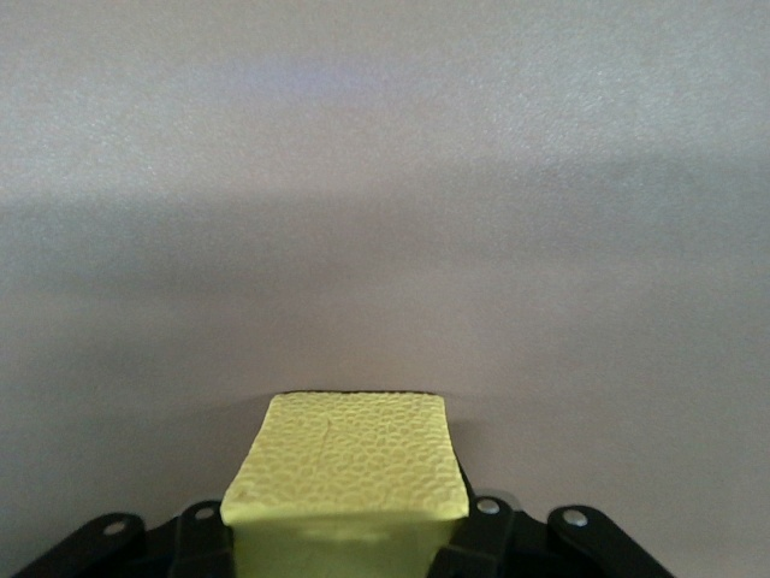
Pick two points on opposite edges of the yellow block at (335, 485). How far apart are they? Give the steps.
Real span ≈ 5.7 cm
Opposite edges: (231, 485), (463, 485)
Apparent span = 463 − 231 = 232 px
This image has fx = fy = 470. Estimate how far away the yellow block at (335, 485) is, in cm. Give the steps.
Depth = focal length × real span ÷ apparent span = 470 × 5.7 ÷ 232 = 11.5 cm
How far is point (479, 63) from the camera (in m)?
0.137
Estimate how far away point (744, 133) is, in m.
0.143
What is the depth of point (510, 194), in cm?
14.6
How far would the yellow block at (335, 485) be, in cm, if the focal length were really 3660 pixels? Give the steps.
Depth = focal length × real span ÷ apparent span = 3660 × 5.7 ÷ 232 = 89.9 cm
